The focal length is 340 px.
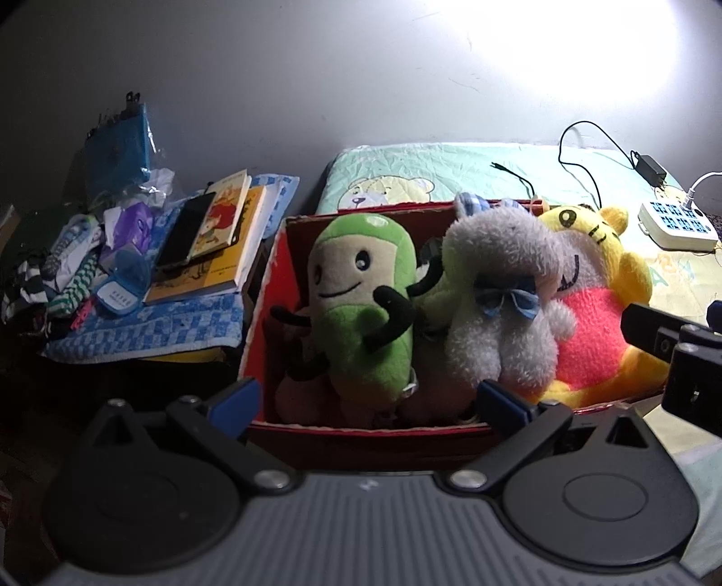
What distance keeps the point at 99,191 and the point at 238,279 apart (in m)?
0.55

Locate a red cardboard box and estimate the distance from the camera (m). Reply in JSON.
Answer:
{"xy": [361, 436], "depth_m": 0.166}

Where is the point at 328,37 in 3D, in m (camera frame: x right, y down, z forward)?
(-0.081, -0.477, 0.470)

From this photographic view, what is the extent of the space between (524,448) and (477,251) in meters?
0.13

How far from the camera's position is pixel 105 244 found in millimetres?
510

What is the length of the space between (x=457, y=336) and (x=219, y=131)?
2.286 ft

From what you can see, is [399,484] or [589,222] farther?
[589,222]

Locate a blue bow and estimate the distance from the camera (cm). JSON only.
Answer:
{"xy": [501, 293], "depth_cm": 18.0}

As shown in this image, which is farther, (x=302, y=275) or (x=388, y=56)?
(x=388, y=56)

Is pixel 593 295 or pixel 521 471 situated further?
pixel 593 295

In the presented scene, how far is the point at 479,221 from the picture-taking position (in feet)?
0.61

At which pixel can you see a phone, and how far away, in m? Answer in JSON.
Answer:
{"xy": [185, 229], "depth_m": 0.491}

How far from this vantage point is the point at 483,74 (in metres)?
0.50

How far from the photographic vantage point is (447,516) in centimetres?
4.9

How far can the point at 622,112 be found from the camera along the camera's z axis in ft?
1.61

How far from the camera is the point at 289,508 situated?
1.97 inches

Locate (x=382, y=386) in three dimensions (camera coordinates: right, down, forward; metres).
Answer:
(0.005, 0.048, 0.182)

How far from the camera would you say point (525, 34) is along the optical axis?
422 mm

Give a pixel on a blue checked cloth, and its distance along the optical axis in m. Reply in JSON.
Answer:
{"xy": [149, 329], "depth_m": 0.419}

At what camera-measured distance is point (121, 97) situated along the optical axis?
1.669ft

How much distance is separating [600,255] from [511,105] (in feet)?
1.67
